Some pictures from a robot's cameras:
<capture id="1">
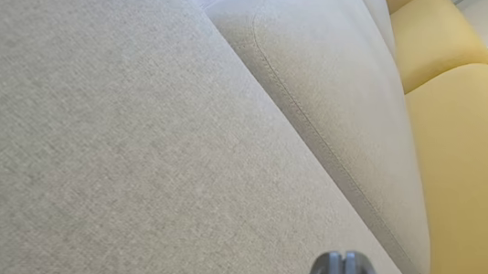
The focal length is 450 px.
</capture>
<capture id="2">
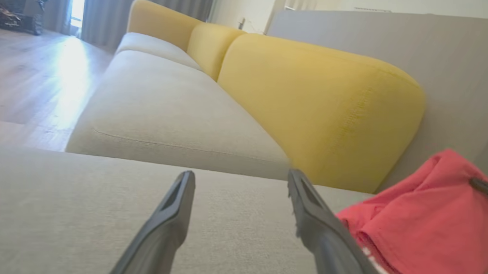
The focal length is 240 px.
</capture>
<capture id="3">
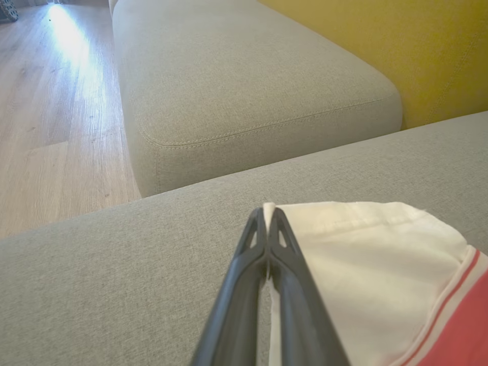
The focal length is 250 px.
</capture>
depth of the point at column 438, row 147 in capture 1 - 119.0cm.
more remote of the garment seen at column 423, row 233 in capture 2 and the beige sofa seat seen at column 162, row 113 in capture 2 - The beige sofa seat.
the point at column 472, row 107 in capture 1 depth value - 125.1cm.
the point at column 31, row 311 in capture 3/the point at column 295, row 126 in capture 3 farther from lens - The point at column 295, row 126 in capture 3.
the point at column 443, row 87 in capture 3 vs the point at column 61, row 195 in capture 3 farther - The point at column 61, row 195 in capture 3.
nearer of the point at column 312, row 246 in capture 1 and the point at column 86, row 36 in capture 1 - The point at column 86, row 36 in capture 1.
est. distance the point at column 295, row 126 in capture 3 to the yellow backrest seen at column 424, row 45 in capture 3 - 33.7cm.
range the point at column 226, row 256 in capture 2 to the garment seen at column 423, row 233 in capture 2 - 24.1cm.
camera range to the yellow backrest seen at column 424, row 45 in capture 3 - 48.1cm.
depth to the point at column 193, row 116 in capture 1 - 30.2cm.
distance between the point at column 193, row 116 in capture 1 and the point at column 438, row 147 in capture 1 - 105.3cm.
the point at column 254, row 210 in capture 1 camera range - 29.2cm.
